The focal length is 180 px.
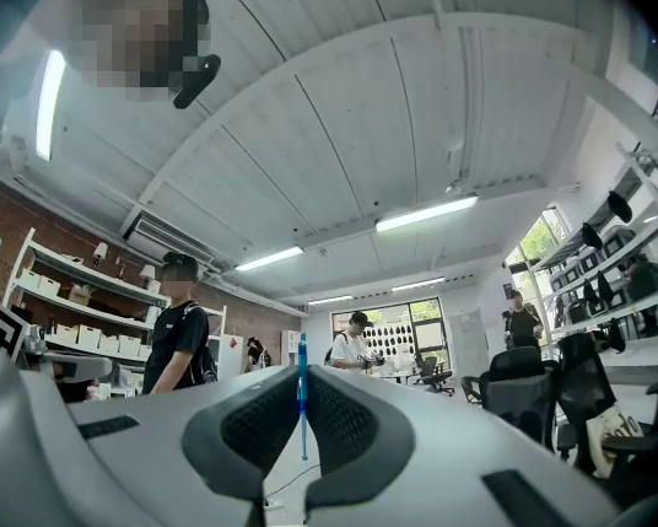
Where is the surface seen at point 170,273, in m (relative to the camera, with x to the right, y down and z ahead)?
(-0.899, 0.047, 0.834)

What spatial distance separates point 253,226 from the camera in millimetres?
2643

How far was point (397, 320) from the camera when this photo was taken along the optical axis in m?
5.851

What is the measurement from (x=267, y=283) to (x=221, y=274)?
1.351 m

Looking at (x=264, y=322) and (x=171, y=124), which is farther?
(x=264, y=322)

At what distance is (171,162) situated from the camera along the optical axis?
128.7cm

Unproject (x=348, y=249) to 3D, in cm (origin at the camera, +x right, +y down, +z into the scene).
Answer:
(35.4, -25.1, 344.5)

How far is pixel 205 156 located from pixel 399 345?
6564 millimetres

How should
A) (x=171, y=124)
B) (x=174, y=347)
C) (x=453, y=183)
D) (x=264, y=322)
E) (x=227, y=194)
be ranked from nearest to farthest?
(x=174, y=347)
(x=171, y=124)
(x=453, y=183)
(x=227, y=194)
(x=264, y=322)

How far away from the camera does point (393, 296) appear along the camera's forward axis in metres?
5.873

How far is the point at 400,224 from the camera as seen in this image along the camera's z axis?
7.238 feet

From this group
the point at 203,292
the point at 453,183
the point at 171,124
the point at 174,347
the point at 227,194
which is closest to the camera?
the point at 174,347

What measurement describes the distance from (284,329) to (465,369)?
5.537 metres

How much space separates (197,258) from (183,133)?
2.080 meters

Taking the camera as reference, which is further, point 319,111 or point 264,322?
point 264,322

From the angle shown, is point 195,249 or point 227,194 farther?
point 195,249

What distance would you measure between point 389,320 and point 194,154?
633.7 cm

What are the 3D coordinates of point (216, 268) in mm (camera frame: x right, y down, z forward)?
(-2318, 85, 3427)

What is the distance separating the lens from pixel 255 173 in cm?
185.9

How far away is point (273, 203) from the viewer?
89.93 inches

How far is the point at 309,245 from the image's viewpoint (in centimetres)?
288.2

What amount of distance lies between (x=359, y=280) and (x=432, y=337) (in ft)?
10.769

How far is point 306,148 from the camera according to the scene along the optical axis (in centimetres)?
166.9
